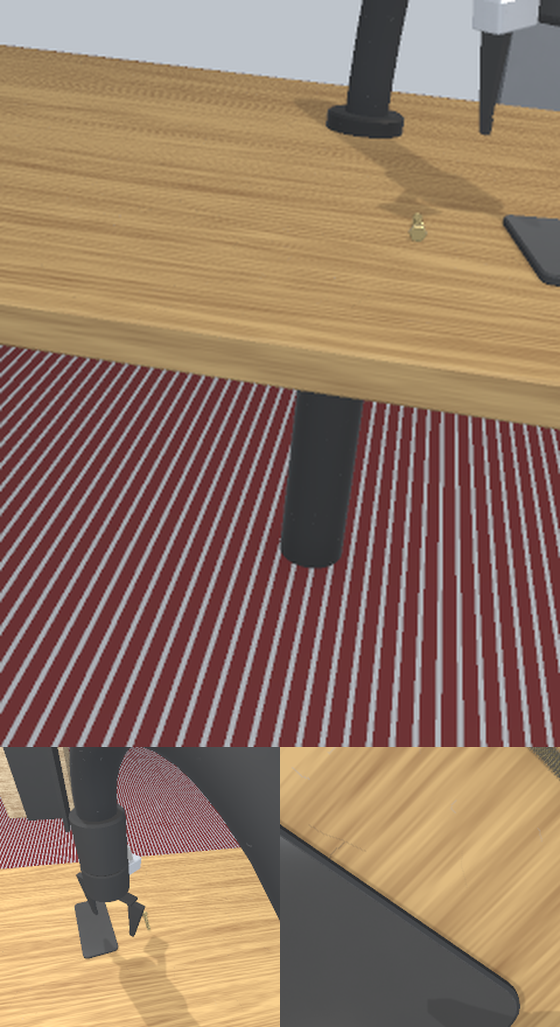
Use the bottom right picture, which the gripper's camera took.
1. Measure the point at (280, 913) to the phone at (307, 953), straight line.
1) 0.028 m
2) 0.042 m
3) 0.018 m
3)
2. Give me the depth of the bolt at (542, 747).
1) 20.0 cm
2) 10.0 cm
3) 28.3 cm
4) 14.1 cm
4)
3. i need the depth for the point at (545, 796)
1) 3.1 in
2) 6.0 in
2)
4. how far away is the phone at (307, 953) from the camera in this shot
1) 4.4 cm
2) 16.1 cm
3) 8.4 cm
2)
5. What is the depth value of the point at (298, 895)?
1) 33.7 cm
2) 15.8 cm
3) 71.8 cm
2)
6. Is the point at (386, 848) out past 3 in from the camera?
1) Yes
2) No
1)
